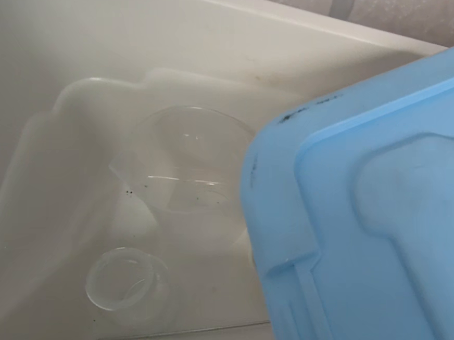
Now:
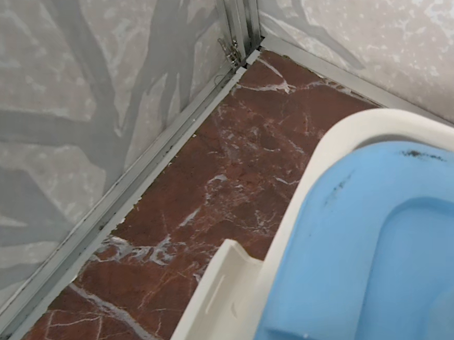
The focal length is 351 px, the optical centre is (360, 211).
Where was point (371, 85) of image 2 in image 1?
out of view
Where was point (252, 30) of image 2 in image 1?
out of view
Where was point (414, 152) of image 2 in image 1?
moved
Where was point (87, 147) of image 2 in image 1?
out of view
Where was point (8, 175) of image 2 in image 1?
out of view
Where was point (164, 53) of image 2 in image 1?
out of view
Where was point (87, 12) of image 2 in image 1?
out of view
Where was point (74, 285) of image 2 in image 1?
out of view
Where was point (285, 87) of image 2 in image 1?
out of view
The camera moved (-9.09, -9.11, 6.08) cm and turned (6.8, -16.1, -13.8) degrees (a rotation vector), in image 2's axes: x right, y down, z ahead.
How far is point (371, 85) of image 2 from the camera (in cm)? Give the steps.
Match in image 1: out of view, so can't triangulate
Estimated depth ≈ 40.5 cm
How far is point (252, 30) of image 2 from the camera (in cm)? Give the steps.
Match in image 1: out of view, so can't triangulate
Estimated depth ≈ 40.6 cm
